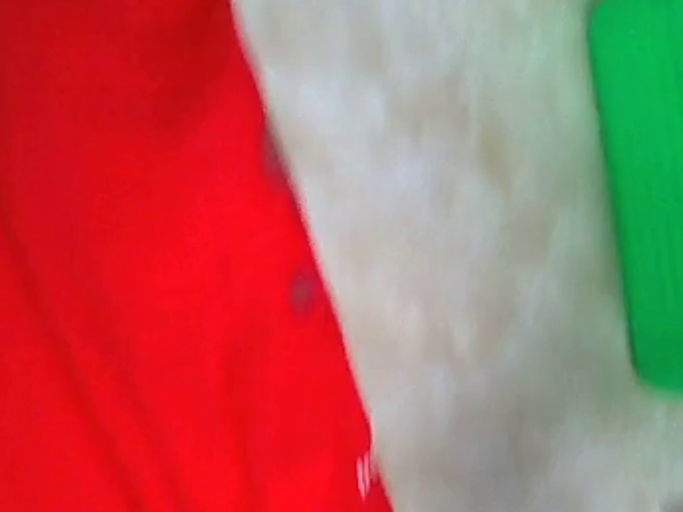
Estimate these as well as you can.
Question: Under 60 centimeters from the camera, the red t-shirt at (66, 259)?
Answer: Yes

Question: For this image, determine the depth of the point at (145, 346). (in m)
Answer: Approx. 0.315 meters

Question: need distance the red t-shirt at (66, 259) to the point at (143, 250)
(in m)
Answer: Approx. 0.032 meters

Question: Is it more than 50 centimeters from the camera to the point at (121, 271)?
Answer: No

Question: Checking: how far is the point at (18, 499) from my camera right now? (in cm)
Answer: Approx. 27.3 centimeters

